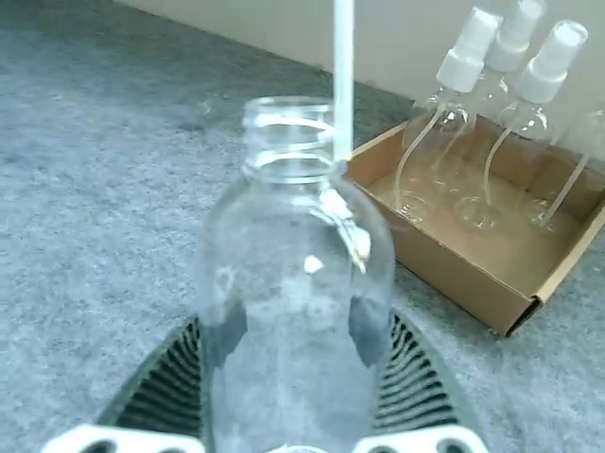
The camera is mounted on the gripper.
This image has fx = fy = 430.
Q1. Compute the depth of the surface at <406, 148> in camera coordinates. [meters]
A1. Roughly 0.292 meters from the viewpoint.

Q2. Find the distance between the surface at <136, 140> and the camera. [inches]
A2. The surface at <136, 140> sits about 14.3 inches away.

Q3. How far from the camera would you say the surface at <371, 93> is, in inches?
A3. Somewhere near 18.4 inches.

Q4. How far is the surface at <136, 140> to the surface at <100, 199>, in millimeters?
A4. About 78 millimeters, straight-line.

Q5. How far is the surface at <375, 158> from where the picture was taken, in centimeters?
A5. The surface at <375, 158> sits about 32.2 centimeters away.

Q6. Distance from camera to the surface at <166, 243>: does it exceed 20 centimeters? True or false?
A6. True.

